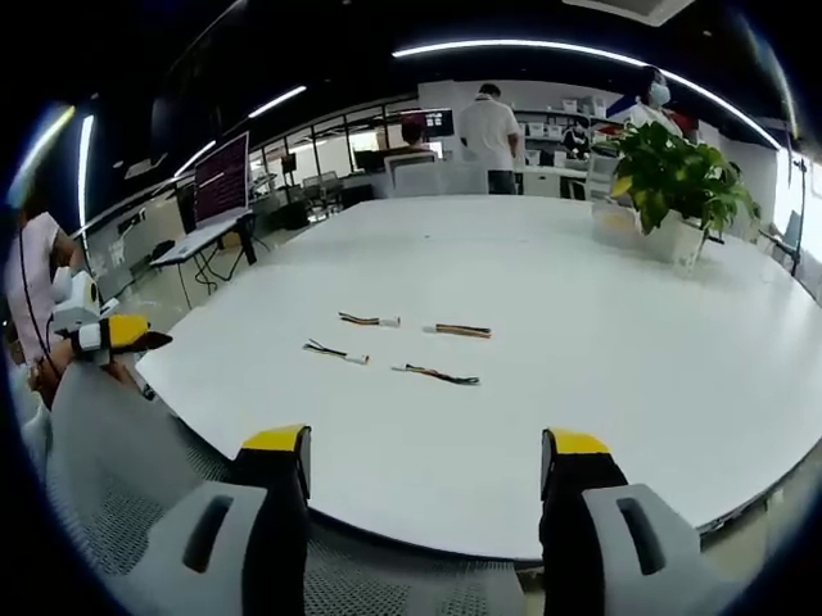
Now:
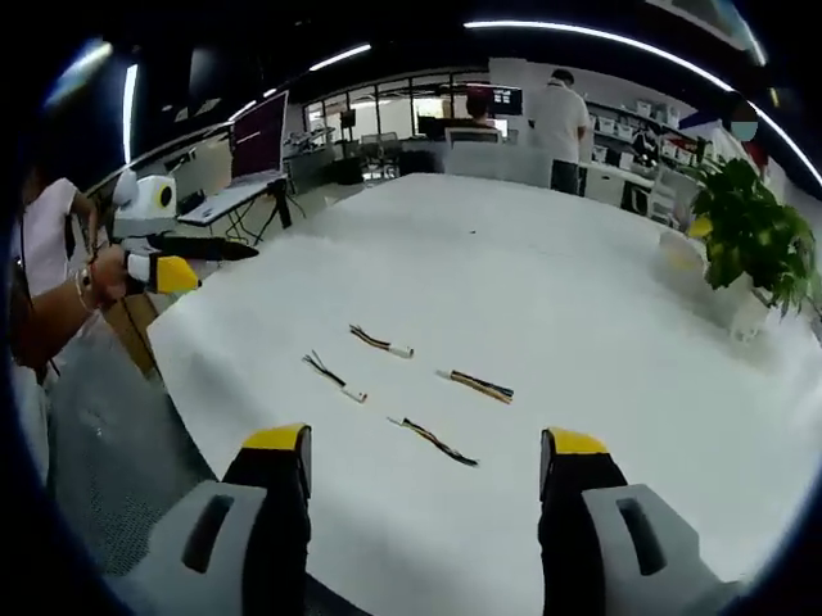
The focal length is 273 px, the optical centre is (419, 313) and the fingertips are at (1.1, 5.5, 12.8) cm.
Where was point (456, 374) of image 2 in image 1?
[440, 326]
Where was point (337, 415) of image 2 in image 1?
[344, 377]
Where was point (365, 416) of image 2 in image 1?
[370, 371]
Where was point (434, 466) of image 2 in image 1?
[438, 393]
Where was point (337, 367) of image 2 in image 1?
[335, 345]
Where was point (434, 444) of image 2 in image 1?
[436, 377]
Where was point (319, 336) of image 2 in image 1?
[312, 327]
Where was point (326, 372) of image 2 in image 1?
[327, 350]
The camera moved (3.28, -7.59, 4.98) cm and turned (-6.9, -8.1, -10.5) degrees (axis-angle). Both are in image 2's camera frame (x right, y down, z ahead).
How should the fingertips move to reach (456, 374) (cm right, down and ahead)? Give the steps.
Match in image 1: (440, 326)
Lens distortion: small
Without the rotation = (440, 326) rotated by (6.9, 8.1, 10.5) degrees = (480, 300)
Disparity in y = 300 - 374 = -74 px
Pixels from centre = 300 - 313 = -13 px
Depth = (focal length × move down - pixels from centre × move ahead) / disparity = (273 × (-7.59) - (-13) × 4.98) / (-74) = (-2072.07 - (-64.74)) / (-74) = -2007.33 / (-74) = 27.1 cm
Right of the camera ≈ 3.8 cm
Down from the camera ≈ 6.3 cm
Offset = (right, down, depth) - fingertips = (3.8, 6.3, 27.1) - (1.1, 5.5, 12.8) = (2.7, 0.8, 14.3) cm
Would the fingertips close on that exact spot? no
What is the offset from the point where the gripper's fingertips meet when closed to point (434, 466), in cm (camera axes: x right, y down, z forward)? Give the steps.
Match in image 1: (438, 393)
Lens distortion: too large to triangulate
Depth ≈ 19.9 cm
Right of the camera ≈ 1.2 cm
Down from the camera ≈ 12.6 cm
Offset = (right, down, depth) - fingertips = (1.2, 12.6, 19.9) - (1.1, 5.5, 12.8) = (0.1, 7.1, 7.1) cm
Would the fingertips close on that exact spot? no
